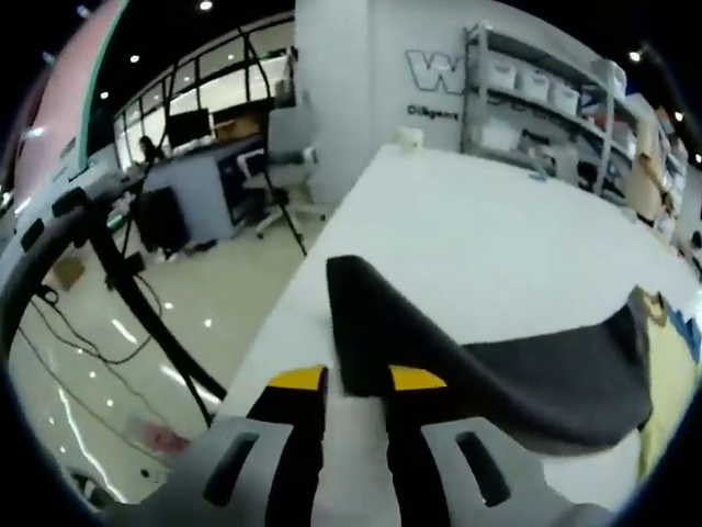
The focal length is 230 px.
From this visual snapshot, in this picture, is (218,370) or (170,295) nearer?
(218,370)

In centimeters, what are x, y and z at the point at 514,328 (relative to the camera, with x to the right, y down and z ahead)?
(12.6, 5.1, 15.1)

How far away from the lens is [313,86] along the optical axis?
66.80 inches

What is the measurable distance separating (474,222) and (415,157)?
0.405 meters

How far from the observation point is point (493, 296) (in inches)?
7.10

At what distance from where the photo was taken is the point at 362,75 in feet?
5.276

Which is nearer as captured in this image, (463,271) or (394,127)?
(463,271)

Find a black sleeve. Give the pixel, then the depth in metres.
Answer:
(527, 373), 0.118 metres

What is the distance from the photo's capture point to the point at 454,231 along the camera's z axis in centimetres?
27.0

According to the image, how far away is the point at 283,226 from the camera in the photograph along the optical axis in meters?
1.896

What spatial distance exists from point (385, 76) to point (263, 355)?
254.3 cm

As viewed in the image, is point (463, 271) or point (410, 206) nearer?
point (463, 271)

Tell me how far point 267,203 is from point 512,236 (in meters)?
2.071

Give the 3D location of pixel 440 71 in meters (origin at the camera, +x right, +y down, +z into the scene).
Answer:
(0.834, -1.904, 1.627)

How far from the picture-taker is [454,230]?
27.2 centimetres

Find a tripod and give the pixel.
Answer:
(121, 275)

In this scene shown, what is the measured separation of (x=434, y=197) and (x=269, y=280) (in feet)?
4.017

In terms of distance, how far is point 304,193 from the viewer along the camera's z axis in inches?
83.80

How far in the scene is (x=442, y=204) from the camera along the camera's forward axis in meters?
0.334
